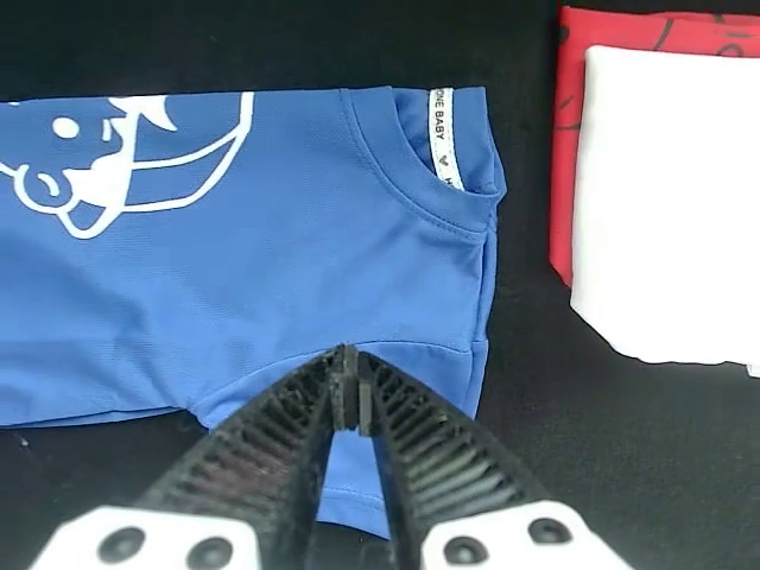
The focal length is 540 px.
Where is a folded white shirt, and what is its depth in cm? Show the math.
Location: (665, 202)
Edges: (664, 361), (673, 54)
Apparent size = √((673 - 664)² + (361 - 54)²) = 307 px
Real size ≈ 14.5 cm
Depth = focal length · real size / apparent size = 540 · 14.5 / 307 = 25.5 cm
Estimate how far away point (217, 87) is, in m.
0.276
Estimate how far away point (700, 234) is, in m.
0.248
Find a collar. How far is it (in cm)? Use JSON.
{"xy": [462, 152], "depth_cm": 25.6}
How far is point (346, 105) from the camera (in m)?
0.258
